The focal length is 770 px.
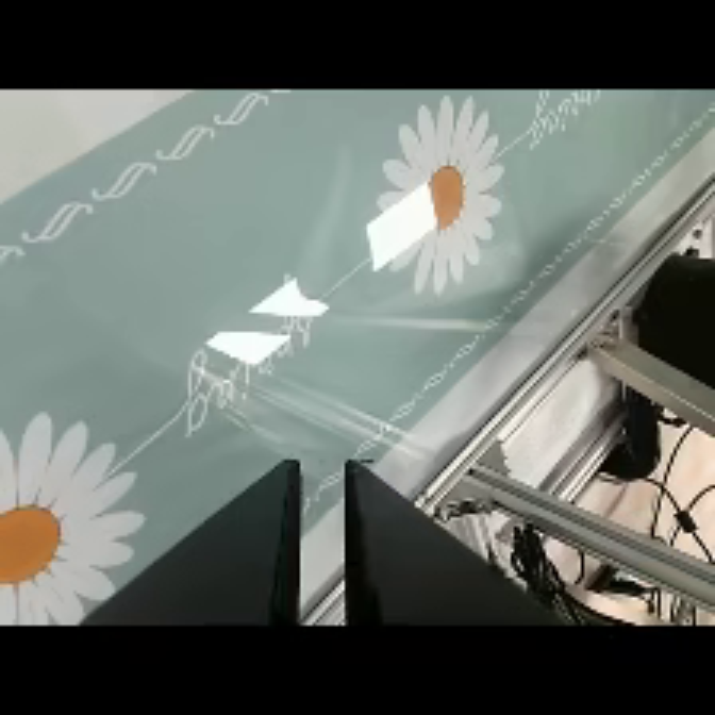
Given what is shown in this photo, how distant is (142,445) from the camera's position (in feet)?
1.21

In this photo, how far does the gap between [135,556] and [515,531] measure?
0.884 ft

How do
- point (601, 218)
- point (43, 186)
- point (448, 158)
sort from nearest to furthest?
point (43, 186) < point (448, 158) < point (601, 218)

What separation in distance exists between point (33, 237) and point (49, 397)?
69 mm

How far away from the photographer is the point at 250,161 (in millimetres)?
371

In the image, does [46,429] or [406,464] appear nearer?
[46,429]

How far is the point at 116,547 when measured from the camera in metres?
0.37

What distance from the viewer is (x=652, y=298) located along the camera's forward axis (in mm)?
683

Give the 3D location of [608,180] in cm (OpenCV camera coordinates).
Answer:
(22.0, -15.2, 61.2)

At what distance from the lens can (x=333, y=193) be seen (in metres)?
0.41

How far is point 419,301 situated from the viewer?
485mm

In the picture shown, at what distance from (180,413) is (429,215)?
200 mm

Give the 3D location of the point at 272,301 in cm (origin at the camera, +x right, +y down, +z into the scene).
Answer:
(-3.2, -3.6, 40.2)

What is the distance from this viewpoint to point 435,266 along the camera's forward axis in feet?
1.60

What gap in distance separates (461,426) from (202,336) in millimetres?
242

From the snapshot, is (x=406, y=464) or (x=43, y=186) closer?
(x=43, y=186)

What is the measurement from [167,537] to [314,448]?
102mm

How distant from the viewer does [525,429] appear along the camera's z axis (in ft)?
2.06

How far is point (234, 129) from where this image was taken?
0.36 metres

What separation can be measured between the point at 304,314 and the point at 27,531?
177mm

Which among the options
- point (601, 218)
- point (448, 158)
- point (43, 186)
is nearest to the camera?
point (43, 186)

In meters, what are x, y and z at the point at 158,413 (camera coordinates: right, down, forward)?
(-0.085, 0.021, 0.371)

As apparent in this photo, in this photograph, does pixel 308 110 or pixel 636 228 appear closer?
pixel 308 110
